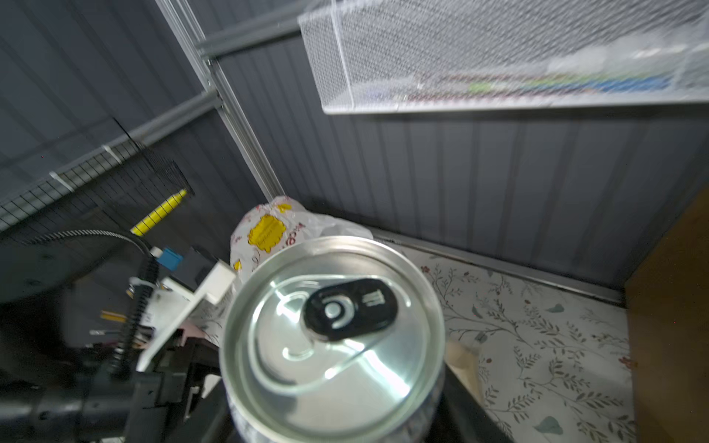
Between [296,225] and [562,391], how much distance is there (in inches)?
20.23

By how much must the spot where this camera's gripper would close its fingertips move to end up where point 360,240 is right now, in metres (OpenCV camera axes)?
(0.008, -0.041, 0.001)

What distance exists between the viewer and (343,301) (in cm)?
7.8

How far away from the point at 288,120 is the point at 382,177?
10.39 inches

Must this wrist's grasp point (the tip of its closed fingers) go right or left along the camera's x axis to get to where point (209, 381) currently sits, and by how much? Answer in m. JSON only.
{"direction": "left", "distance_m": 0.133}

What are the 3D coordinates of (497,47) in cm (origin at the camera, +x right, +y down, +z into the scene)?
(13.7, -13.8, 21.7)

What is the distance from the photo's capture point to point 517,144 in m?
0.37

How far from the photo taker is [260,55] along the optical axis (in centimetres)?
52.7

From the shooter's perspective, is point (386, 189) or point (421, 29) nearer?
point (421, 29)

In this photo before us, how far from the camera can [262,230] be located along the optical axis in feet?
1.76

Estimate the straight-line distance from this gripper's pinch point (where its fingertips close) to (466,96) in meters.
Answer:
0.26

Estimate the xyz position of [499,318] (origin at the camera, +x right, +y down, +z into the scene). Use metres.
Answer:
(0.272, 0.165, 0.427)

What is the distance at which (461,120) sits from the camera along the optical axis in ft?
1.28

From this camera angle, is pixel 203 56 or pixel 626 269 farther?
pixel 203 56

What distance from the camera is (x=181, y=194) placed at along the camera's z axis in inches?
19.94

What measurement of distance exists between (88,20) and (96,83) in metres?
0.10

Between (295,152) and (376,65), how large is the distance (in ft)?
1.42

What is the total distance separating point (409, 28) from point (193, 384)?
1.149ft

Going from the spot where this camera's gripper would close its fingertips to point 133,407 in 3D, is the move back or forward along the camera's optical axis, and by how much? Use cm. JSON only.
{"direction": "forward", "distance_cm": 7.6}

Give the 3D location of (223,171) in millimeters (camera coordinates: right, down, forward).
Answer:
(-336, -119, 710)

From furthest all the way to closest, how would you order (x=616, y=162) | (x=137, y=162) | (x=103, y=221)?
(x=137, y=162) > (x=103, y=221) > (x=616, y=162)

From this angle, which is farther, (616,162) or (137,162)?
(137,162)

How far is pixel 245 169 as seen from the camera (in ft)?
2.51

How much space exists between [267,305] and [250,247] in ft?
1.49

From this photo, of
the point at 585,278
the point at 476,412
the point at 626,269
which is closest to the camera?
the point at 476,412

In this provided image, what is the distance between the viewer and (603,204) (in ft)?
1.17

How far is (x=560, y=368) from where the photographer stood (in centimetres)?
35.9
